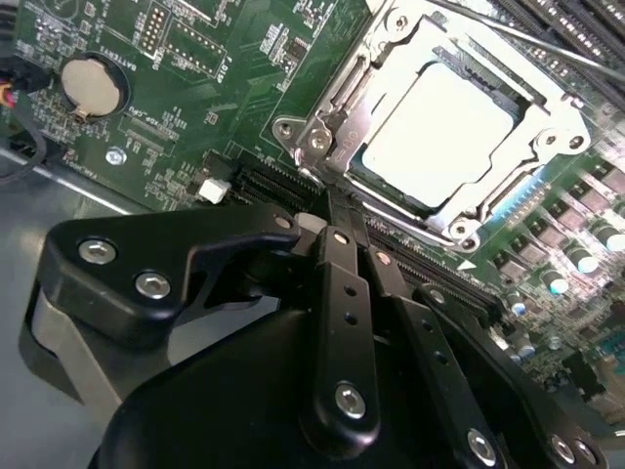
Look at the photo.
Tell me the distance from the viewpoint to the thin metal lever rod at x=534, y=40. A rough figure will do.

0.12 meters

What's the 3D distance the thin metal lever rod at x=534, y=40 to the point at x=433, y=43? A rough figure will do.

0.03 meters

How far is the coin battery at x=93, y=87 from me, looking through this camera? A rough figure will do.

0.14 meters

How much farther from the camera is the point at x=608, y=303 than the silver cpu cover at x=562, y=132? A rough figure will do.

0.05 meters

